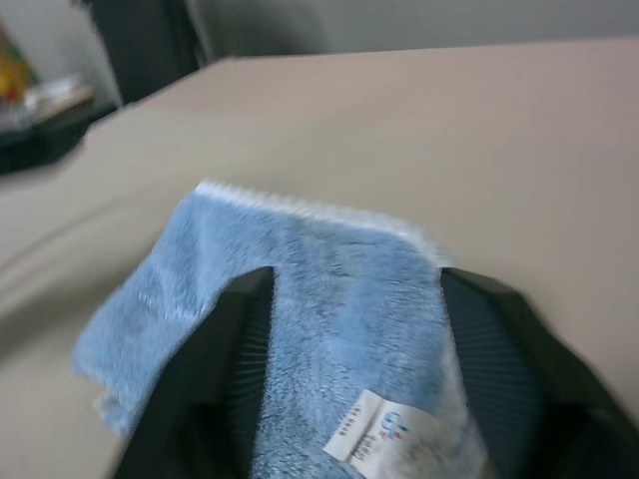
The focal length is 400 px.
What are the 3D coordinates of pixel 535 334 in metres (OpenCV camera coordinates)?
(0.039, 0.017, 0.069)

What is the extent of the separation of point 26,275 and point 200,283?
215 mm

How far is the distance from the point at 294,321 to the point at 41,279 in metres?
0.25

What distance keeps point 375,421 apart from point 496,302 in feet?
0.28

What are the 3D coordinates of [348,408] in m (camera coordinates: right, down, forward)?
(0.013, 0.064, 0.149)

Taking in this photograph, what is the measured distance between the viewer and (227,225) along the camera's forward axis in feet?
0.68

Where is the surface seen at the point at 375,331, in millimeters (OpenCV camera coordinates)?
(25, 38, 161)

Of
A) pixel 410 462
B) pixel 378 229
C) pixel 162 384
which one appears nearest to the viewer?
pixel 162 384

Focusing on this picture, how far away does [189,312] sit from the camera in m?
0.20

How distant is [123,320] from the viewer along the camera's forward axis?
0.671 ft

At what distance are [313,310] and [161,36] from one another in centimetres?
89.0

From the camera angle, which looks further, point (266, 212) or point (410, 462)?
point (266, 212)

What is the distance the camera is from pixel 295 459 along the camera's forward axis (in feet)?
0.47

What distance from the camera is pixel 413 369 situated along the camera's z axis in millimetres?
147

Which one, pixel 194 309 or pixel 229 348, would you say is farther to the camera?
pixel 194 309

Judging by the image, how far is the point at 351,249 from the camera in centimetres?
18.1

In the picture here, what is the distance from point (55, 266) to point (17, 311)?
48 millimetres

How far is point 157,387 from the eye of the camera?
0.207 feet

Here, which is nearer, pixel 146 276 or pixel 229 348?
pixel 229 348

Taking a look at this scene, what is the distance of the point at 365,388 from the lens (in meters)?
0.15

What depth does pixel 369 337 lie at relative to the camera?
161 millimetres

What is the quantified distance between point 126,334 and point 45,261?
0.19m

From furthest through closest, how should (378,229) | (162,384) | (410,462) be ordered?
(378,229) → (410,462) → (162,384)
